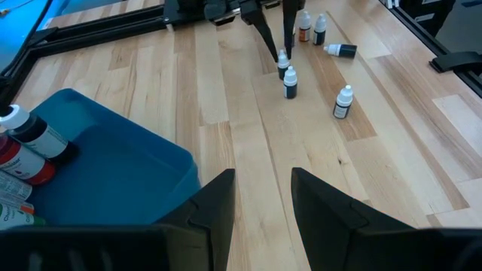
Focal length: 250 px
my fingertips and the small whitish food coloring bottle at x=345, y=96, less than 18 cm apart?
no
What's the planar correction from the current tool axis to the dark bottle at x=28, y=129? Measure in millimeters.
left by 263, down by 32
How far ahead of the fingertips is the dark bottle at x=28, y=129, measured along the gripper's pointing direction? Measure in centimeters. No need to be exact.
17
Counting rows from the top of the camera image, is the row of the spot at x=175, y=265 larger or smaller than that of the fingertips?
larger
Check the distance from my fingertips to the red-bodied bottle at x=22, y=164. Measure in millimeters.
333
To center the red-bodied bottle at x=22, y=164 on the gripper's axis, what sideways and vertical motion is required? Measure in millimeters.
left by 278, down by 75
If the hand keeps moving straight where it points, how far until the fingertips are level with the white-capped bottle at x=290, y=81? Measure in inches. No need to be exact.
9
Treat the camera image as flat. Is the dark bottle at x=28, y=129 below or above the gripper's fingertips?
above
